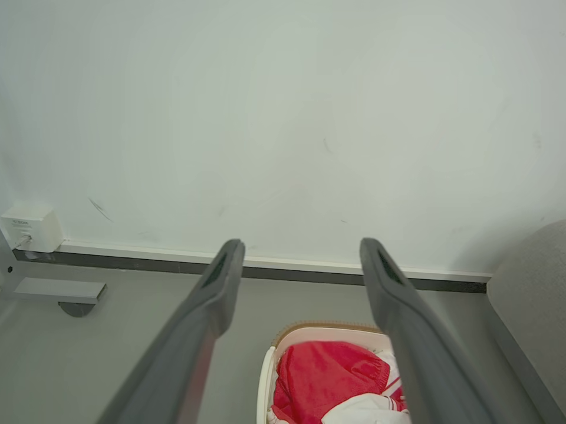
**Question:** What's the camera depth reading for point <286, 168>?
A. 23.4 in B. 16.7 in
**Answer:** A

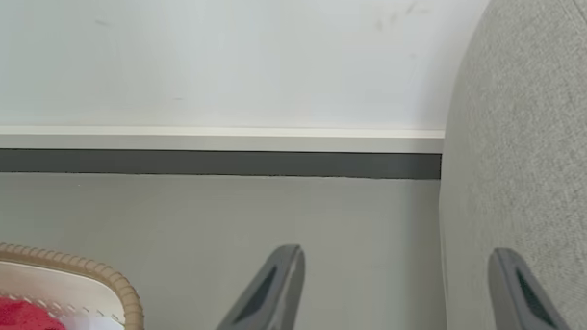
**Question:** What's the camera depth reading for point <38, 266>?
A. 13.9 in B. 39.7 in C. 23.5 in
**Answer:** A

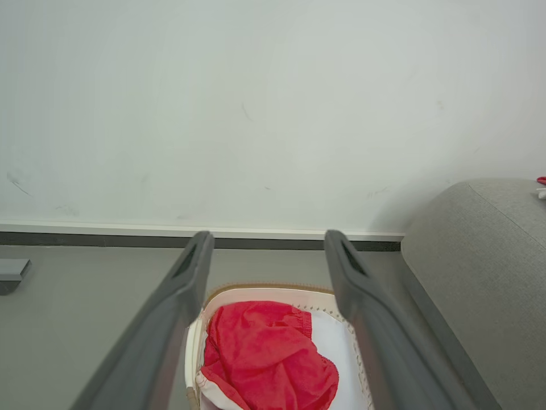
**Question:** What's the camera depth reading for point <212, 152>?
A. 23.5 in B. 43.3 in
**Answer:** A

